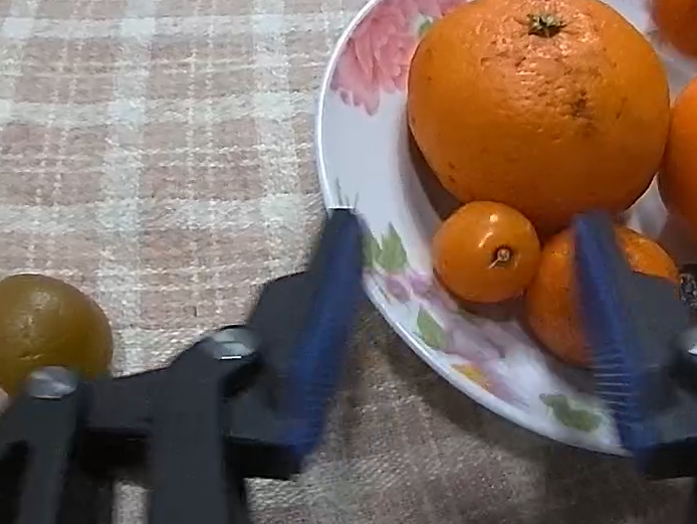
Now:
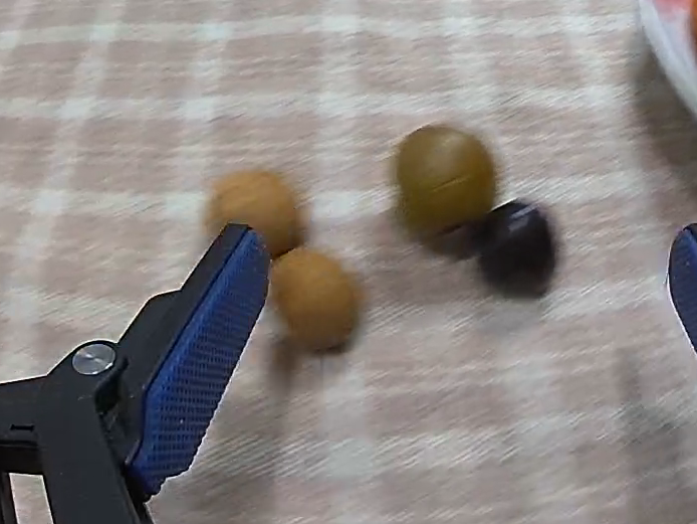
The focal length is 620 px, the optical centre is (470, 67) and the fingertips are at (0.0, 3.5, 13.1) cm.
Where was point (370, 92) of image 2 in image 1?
[9, 201]
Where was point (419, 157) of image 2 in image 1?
out of view
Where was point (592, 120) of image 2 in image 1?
[262, 244]
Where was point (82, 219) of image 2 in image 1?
out of view
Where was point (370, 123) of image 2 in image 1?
[3, 243]
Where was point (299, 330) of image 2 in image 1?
out of view
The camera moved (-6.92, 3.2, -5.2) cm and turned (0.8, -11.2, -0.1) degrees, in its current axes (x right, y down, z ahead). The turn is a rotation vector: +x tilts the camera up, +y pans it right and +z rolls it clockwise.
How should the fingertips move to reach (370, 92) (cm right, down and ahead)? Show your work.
In image 1: (9, 201)
Lens distortion: too large to triangulate
Depth: about 21.4 cm
Right of the camera = (x - centre x) * depth / focal length = (370 - 470) * 21.4 / 620 = -3.5 cm
Down from the camera = (y - centre y) * depth / focal length = (92 - 67) * 21.4 / 620 = 0.9 cm
From the fingertips = (right, down, depth) - fingertips = (-3.5, 0.9, 21.4) - (0.0, 3.5, 13.1) = (-3.5, -2.6, 8.3) cm
Between the fingers? no
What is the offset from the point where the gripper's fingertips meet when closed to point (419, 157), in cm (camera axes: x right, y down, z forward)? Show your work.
In image 1: out of view, so can't triangulate
Depth: about 16.7 cm
Right of the camera = (x - centre x) * depth / focal length = (419 - 470) * 16.7 / 620 = -1.4 cm
Down from the camera = (y - centre y) * depth / focal length = (157 - 67) * 16.7 / 620 = 2.4 cm
From the fingertips = (right, down, depth) - fingertips = (-1.4, 2.4, 16.7) - (0.0, 3.5, 13.1) = (-1.4, -1.1, 3.6) cm
Between the fingers? no
